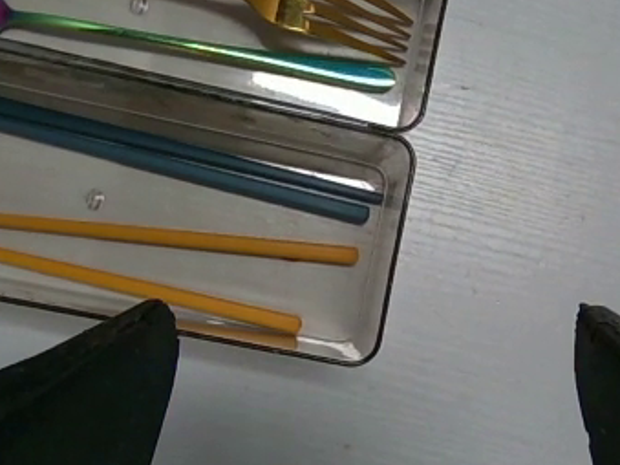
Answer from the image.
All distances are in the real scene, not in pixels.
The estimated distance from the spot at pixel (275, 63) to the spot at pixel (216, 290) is 9.4 centimetres.
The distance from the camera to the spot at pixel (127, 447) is 12.9 centimetres.
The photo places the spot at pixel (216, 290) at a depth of 29.2 centimetres.
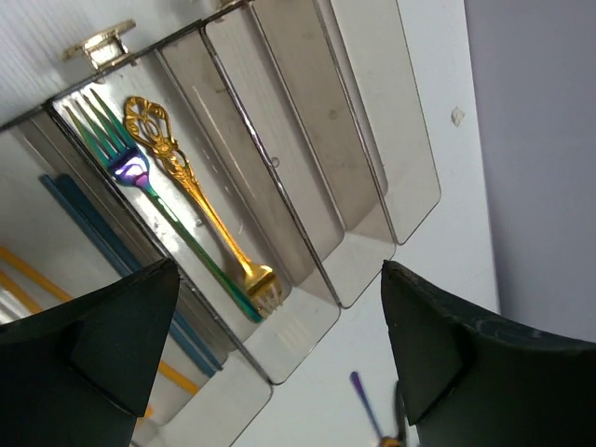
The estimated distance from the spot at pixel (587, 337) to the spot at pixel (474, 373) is 72.9 centimetres.
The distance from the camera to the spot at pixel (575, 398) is 5.1 centimetres.
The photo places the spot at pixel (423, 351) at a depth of 10.0 centimetres.
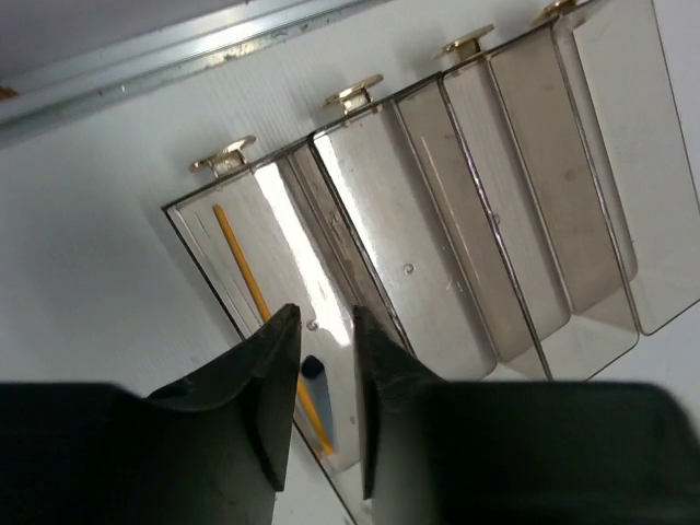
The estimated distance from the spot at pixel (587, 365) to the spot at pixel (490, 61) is 22.7 centimetres.
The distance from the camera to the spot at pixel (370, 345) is 10.3 centimetres.
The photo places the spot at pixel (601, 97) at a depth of 32.4 centimetres.
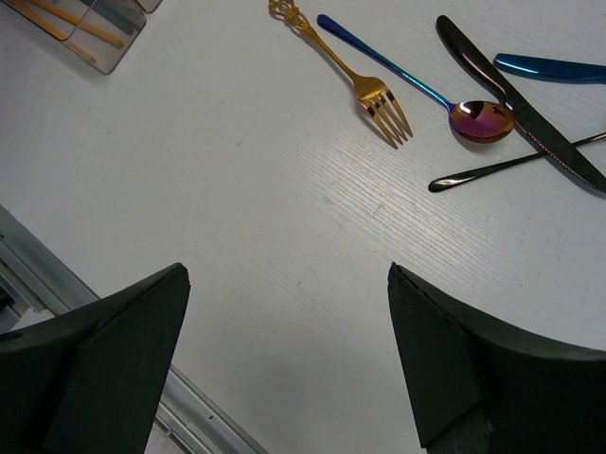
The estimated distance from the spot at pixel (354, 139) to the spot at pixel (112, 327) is 29.0 centimetres.
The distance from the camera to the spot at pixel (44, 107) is 39.8 centimetres.
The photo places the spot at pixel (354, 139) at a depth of 34.2 centimetres.
